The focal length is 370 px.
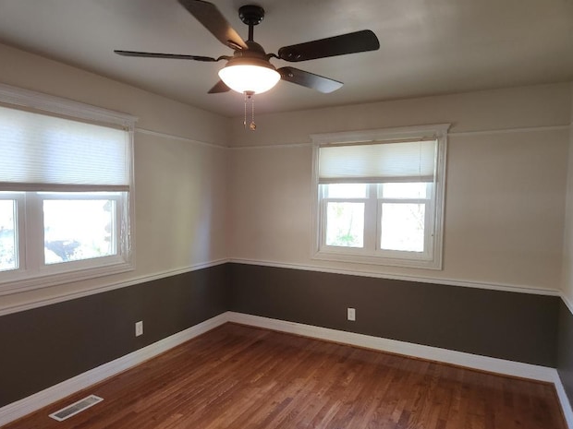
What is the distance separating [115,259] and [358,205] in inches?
96.1

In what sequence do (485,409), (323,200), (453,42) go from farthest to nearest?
(323,200)
(485,409)
(453,42)

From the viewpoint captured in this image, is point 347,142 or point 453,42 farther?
point 347,142

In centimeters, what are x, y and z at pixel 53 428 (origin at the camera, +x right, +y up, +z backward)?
(-155, -143, -245)

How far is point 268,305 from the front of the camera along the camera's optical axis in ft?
14.6

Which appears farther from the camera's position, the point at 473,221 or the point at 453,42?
the point at 473,221

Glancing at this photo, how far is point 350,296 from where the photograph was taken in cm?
398

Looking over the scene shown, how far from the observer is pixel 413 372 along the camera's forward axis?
3387 mm

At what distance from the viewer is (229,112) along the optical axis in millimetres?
4315

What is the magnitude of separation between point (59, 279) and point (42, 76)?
1502 millimetres

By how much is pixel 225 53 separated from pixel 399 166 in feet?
6.62

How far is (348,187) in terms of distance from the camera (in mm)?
3999

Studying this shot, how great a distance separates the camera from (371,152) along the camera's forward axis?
3.81 meters

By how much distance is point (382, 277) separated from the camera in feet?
12.5

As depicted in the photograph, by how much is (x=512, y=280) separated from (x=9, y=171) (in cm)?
405

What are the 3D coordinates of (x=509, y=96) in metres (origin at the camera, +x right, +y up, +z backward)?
(1.96, 1.04, -3.25)

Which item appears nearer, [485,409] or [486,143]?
[485,409]

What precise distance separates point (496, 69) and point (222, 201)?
10.2 ft

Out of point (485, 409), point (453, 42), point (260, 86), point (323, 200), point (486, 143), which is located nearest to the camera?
point (260, 86)

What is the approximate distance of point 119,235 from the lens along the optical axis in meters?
3.33

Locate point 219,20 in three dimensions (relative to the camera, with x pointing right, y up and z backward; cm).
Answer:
(-27, 79, -151)

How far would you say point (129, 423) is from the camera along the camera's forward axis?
2543mm

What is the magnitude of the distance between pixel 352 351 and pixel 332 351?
8.2 inches
